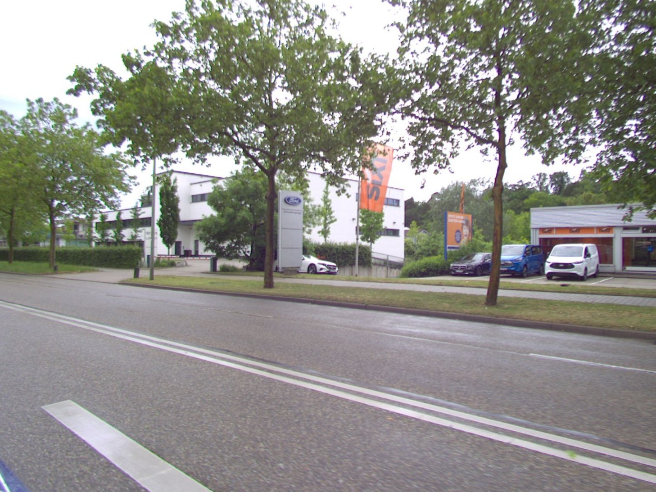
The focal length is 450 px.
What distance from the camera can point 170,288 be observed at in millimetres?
19910

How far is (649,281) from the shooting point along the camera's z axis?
929 inches

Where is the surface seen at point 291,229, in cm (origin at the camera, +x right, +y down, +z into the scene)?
(-208, -93, 2587)

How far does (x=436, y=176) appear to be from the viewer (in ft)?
57.8

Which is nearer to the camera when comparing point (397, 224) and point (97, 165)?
point (97, 165)

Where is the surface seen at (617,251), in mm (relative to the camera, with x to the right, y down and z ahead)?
(20673, 418, 31211)

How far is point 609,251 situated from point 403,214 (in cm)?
3083

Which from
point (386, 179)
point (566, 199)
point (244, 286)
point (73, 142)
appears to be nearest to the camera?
point (244, 286)

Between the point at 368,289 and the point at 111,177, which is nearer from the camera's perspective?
the point at 368,289

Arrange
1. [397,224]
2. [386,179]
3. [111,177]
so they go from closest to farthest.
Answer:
[386,179] → [111,177] → [397,224]

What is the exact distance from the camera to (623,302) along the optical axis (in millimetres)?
12376

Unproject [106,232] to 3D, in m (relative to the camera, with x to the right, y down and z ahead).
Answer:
(-34.96, -2.17, 72.57)

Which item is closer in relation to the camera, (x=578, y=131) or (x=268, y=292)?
(x=578, y=131)

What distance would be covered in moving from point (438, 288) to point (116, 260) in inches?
1154

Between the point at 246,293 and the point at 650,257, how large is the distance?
30.5 m

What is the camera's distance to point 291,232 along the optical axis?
25853mm

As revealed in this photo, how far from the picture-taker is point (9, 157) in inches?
1178

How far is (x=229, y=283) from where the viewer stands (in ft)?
70.9

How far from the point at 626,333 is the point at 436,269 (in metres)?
20.7

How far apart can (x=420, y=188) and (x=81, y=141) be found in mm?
31701

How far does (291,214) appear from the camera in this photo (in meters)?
25.7

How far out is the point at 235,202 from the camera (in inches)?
1114

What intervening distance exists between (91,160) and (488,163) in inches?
1188
